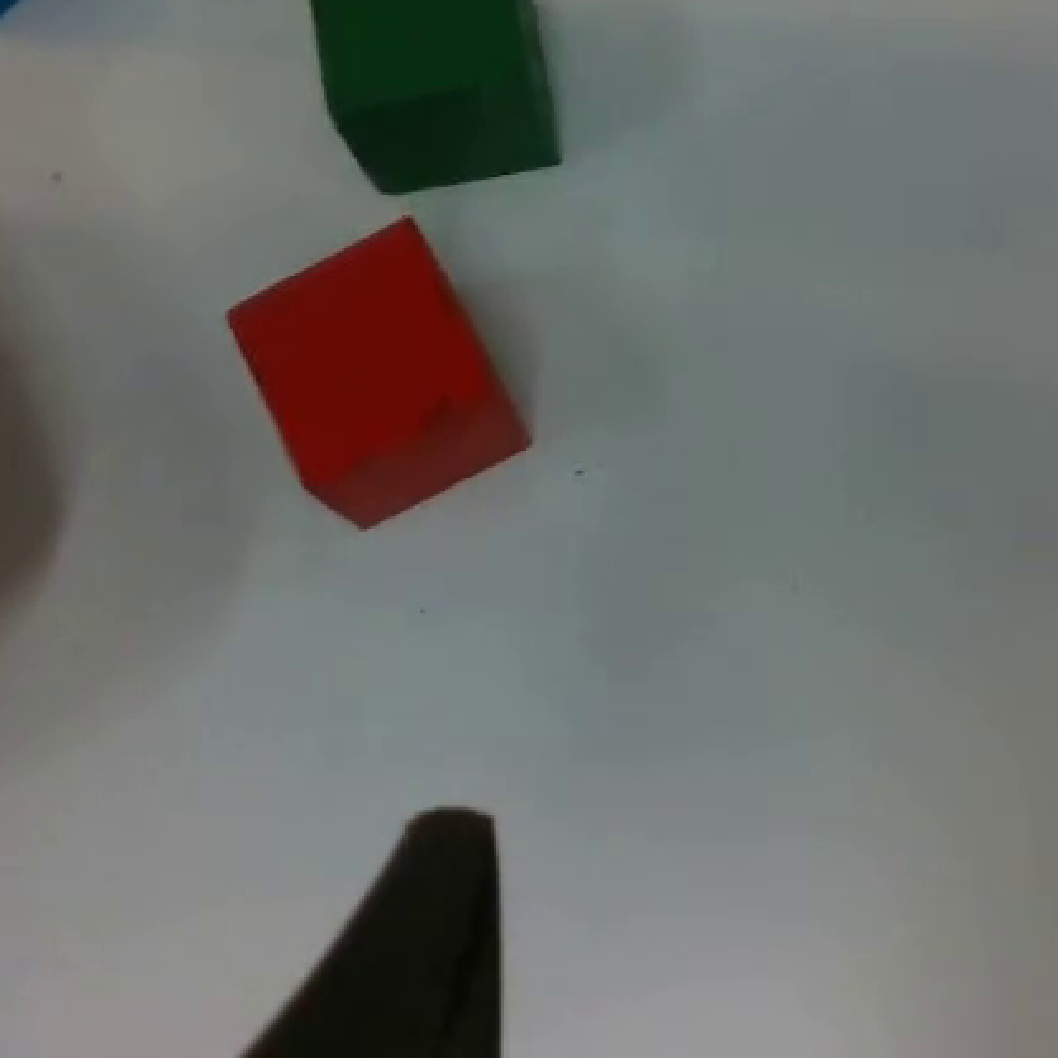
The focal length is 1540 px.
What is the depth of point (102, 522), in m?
0.404
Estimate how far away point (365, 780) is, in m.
0.379
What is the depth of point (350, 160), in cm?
41.9
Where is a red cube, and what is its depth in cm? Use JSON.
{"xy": [373, 373], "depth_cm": 34.9}
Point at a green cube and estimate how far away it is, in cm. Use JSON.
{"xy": [426, 39], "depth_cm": 36.9}
